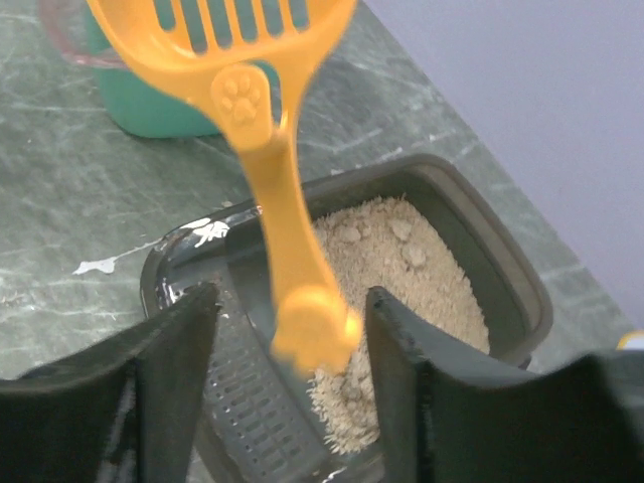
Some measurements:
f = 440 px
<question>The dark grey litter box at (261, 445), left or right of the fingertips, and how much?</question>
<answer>0.027 m left</answer>
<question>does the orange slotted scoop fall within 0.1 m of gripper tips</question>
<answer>Yes</answer>
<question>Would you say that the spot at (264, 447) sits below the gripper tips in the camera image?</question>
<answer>Yes</answer>
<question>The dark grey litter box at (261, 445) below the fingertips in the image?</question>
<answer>Yes</answer>
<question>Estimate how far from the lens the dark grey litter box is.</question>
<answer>0.298 m</answer>
